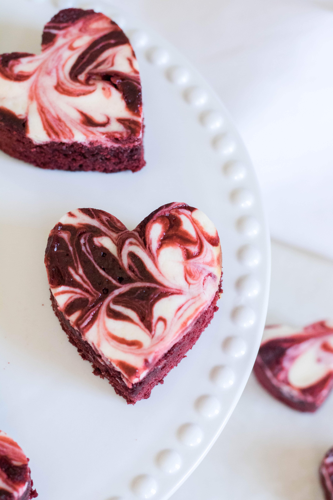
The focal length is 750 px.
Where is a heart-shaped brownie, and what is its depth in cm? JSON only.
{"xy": [135, 290], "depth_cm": 26.5}
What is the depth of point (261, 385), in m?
0.333
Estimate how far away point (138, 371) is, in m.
0.254
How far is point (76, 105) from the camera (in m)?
0.292
